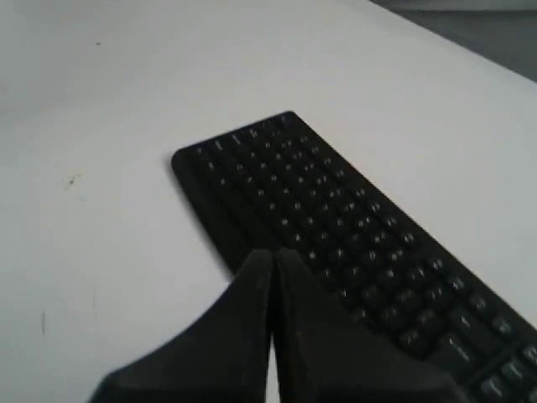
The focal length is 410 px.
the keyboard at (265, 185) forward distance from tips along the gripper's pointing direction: 0.235m.
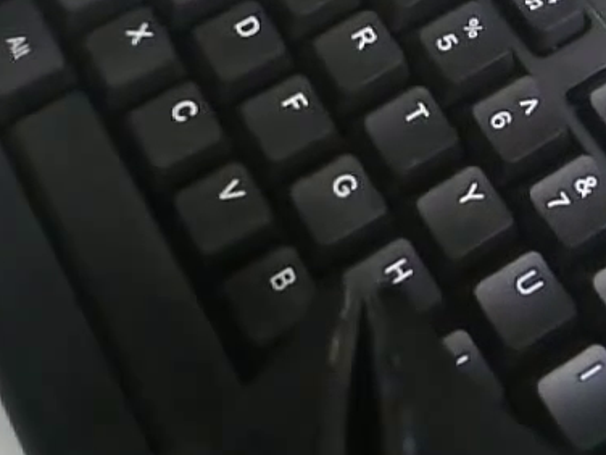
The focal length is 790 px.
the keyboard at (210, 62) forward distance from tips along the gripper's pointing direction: 0.049m.
